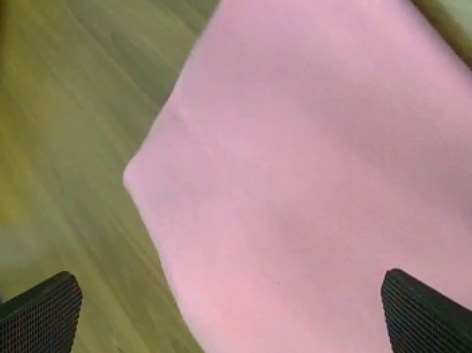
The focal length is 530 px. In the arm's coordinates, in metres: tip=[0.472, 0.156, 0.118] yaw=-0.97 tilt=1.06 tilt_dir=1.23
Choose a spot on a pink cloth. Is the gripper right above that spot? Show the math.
Pink cloth: pixel (327, 150)
Where the gripper would land: (406, 245)
Offset right in the picture ≈ -0.039 m
Offset up in the picture ≈ 0.039 m
Picture right, in the arm's axes = (cos(yaw), sin(yaw)) = (cos(-0.97), sin(-0.97)) = (0.565, -0.825)
Picture up, in the arm's axes = (-sin(yaw), cos(yaw)) = (0.825, 0.565)
Move = offset right · picture right + offset up · picture up = -0.039 · (0.565, -0.825) + 0.039 · (0.825, 0.565) = (0.010, 0.054) m
Goal = tip + move = (0.472, 0.156) + (0.010, 0.054) = (0.482, 0.210) m
Length of the move = √(0.010² + 0.054²) = 0.055 m
Lined up (within 0.02 m)? 0.055 ≥ 0.02, so no
